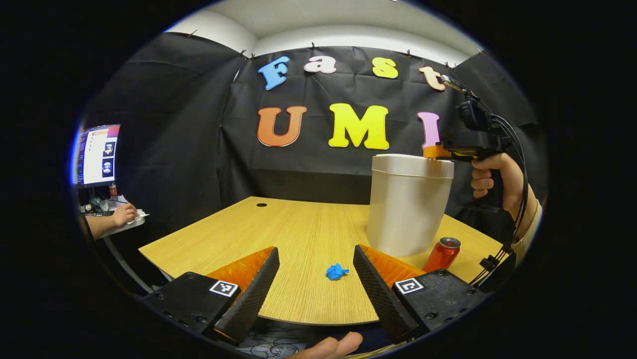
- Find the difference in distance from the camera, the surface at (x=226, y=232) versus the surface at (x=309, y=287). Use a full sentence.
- Depth-wise, the surface at (x=226, y=232) exceeds the surface at (x=309, y=287) by 173 mm.
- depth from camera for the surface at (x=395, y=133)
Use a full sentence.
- From where the picture was taken, the surface at (x=395, y=133) is about 808 mm away.
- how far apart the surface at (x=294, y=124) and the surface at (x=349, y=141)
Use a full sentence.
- The surface at (x=294, y=124) and the surface at (x=349, y=141) sit about 322 mm from each other.
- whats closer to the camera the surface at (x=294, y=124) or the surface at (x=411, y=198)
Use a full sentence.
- Between the surface at (x=294, y=124) and the surface at (x=411, y=198), the one that comes first in depth is the surface at (x=411, y=198).
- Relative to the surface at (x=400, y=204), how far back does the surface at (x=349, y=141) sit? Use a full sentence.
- The distance from the camera to the surface at (x=349, y=141) exceeds that to the surface at (x=400, y=204) by 518 mm.
